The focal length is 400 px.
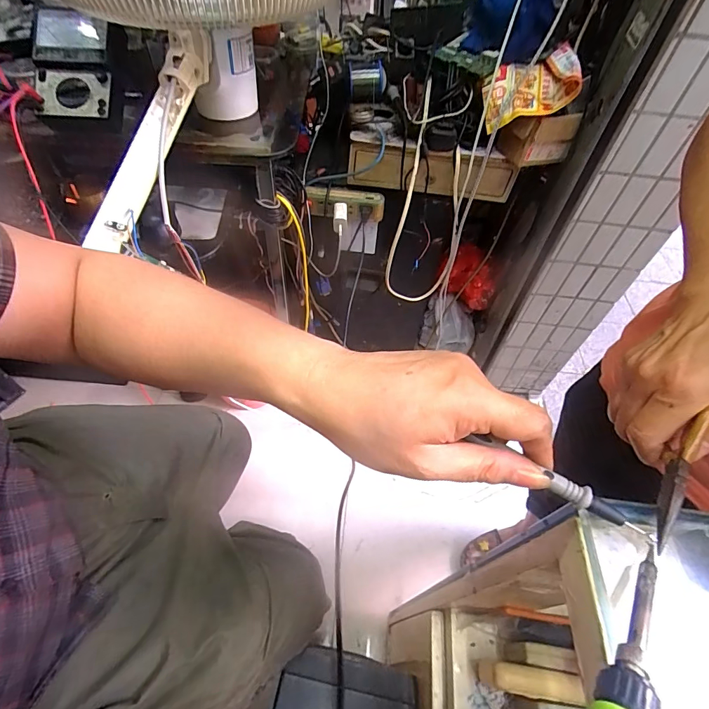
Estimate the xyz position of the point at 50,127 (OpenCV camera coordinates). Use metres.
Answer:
(-0.469, -0.350, 0.614)

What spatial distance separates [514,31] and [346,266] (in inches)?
22.41

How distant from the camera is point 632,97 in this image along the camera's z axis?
0.65 metres

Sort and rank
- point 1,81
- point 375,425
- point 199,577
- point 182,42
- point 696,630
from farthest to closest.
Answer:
1. point 1,81
2. point 182,42
3. point 199,577
4. point 696,630
5. point 375,425

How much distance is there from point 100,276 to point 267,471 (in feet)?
3.37

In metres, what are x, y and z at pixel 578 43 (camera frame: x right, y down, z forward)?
(0.403, -0.560, 0.718)

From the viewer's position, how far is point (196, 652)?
1.276ft

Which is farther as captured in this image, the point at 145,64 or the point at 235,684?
the point at 145,64

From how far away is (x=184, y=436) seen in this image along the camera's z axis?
0.63 metres

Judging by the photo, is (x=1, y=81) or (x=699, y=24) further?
(x=1, y=81)

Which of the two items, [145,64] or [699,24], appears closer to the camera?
[699,24]

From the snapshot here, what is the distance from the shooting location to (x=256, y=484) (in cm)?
122.7

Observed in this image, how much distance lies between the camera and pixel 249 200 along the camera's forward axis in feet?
2.42

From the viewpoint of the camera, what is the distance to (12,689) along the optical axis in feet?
0.96

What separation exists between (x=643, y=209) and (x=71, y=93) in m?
1.03

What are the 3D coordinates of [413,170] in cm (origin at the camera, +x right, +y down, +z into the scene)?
(11.9, -36.8, 79.8)

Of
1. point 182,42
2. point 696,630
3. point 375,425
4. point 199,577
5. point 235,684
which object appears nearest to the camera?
point 375,425

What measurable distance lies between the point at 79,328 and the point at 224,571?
33.0cm

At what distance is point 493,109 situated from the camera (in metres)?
0.73

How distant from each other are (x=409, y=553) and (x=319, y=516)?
28.3 centimetres

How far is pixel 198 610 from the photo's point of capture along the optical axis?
42.0cm

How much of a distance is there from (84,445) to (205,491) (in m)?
0.17

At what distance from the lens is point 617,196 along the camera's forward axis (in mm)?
788
